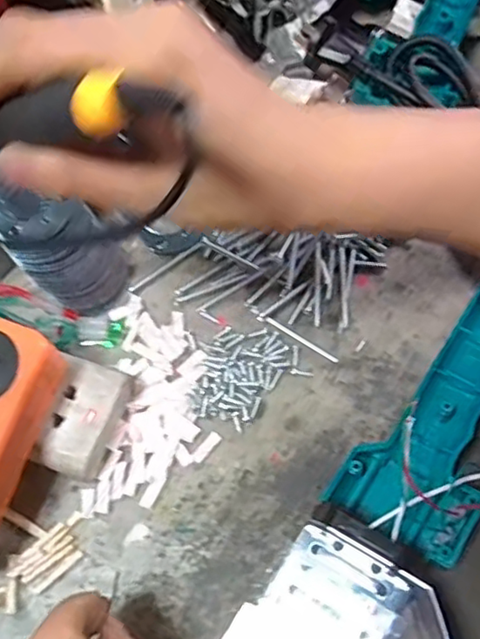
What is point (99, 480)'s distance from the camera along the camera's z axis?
0.341m

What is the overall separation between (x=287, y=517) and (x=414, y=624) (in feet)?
0.275

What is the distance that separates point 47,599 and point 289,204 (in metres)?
0.234

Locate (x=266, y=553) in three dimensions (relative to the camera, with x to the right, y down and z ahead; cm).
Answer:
(1.4, 12.4, 31.9)

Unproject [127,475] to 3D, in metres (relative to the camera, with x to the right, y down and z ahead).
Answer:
(-0.063, 0.088, 0.341)

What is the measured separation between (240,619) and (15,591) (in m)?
0.121

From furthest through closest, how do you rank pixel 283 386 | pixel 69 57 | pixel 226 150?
1. pixel 283 386
2. pixel 226 150
3. pixel 69 57

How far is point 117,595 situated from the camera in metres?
0.311

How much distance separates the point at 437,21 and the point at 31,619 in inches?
18.53

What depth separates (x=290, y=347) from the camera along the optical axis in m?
0.377

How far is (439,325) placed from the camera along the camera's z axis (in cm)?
38.8

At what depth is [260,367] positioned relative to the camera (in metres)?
0.370

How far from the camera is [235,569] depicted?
31.6cm

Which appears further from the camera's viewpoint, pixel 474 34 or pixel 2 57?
pixel 474 34

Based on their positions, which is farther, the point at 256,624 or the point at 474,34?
the point at 474,34

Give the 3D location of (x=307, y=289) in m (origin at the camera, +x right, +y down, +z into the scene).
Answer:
(0.042, -0.017, 0.393)

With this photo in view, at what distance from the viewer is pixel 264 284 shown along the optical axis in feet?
1.308

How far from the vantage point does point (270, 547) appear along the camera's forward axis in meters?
0.320

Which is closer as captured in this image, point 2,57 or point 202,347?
point 2,57

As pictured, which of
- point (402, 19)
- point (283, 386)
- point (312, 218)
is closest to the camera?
point (312, 218)

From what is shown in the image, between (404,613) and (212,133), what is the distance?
0.810 feet

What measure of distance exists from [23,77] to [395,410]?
0.834ft

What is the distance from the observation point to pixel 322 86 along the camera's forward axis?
1.449 feet
